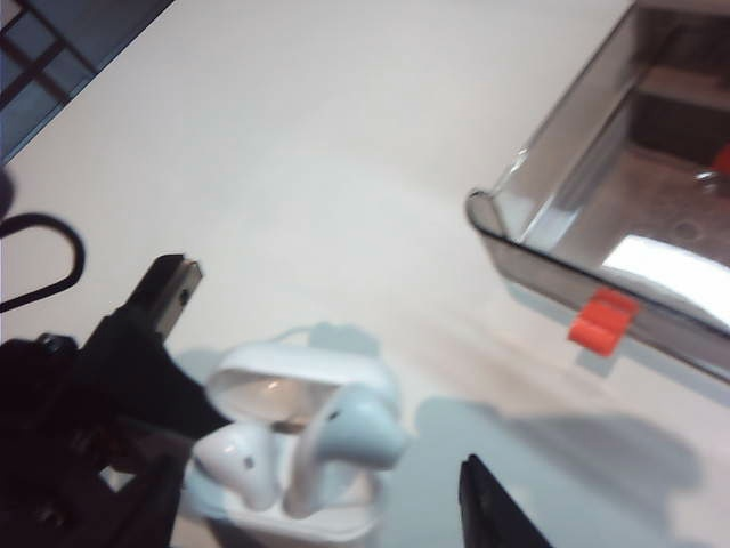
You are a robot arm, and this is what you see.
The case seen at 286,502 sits 10.3 cm from the camera.
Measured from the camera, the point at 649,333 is 18.7 cm away.
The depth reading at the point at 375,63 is 45.0 cm.
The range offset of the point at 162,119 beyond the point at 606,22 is 18.3 cm.
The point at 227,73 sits 54.4 cm from the camera.
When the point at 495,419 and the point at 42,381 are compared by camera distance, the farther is the point at 495,419.
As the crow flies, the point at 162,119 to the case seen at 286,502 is 53.3 cm.
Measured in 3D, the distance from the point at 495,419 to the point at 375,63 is 32.4 cm.
